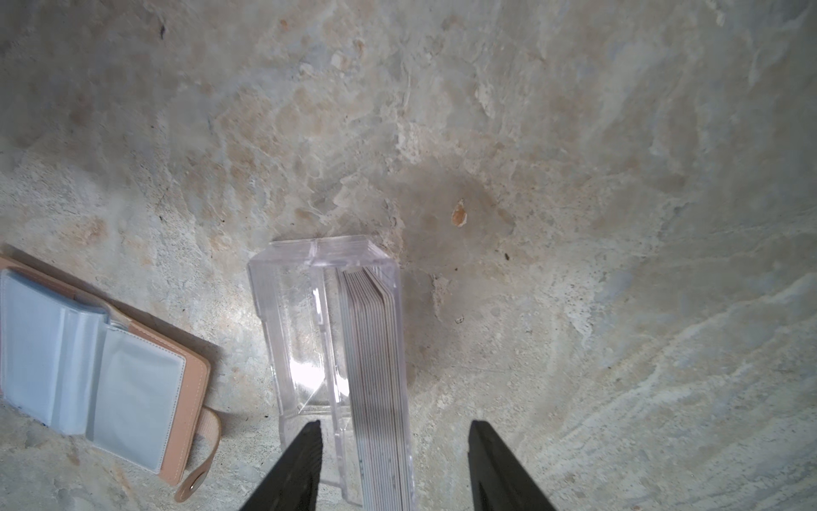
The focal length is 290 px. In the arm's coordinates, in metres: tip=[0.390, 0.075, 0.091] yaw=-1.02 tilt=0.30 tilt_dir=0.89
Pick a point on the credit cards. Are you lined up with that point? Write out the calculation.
Credit cards: pixel (380, 354)
Spot straight below the gripper: (400, 414)
Offset right in the picture ≈ -0.007 m
Offset up in the picture ≈ 0.022 m
Picture right, in the arm's axes = (cos(yaw), sin(yaw)) = (cos(-1.02), sin(-1.02)) = (0.523, -0.852)
Picture up, in the arm's axes = (-sin(yaw), cos(yaw)) = (0.852, 0.523)
Move = offset right × picture right + offset up × picture up = -0.007 × (0.523, -0.852) + 0.022 × (0.852, 0.523) = (0.015, 0.017) m
Goal = tip + move = (0.390, 0.075) + (0.015, 0.017) = (0.405, 0.092) m
Length of the move = √(0.015² + 0.017²) = 0.023 m
Lined up (within 0.02 m)? 0.023 ≥ 0.02, so no
